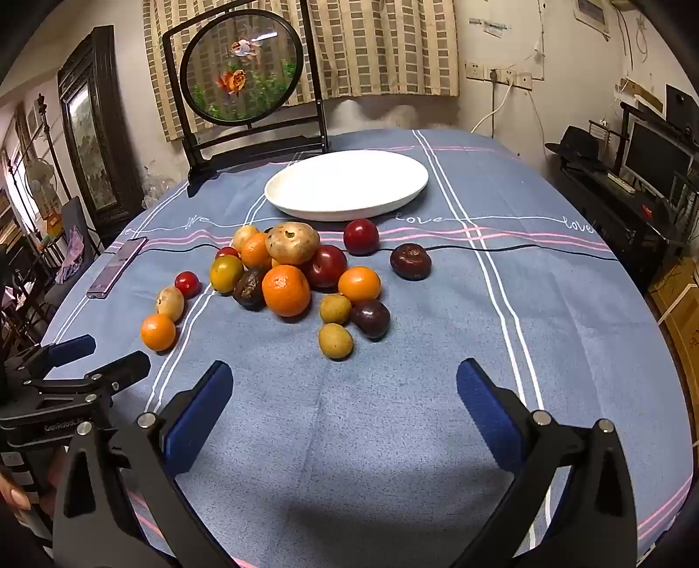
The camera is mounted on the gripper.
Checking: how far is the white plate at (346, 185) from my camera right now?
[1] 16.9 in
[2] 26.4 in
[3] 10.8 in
1
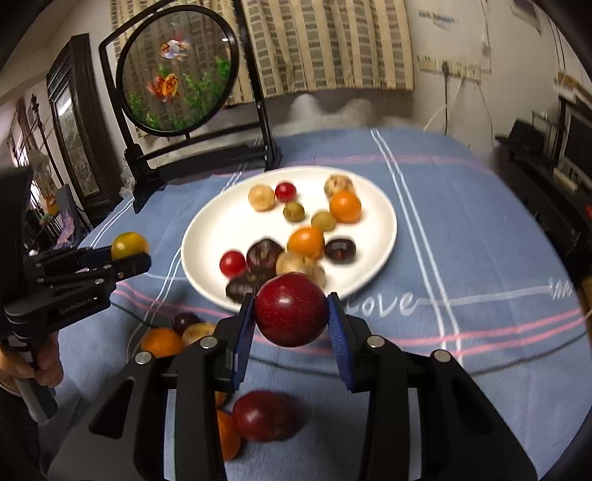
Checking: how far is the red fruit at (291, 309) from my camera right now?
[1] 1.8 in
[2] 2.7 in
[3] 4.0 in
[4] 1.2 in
3
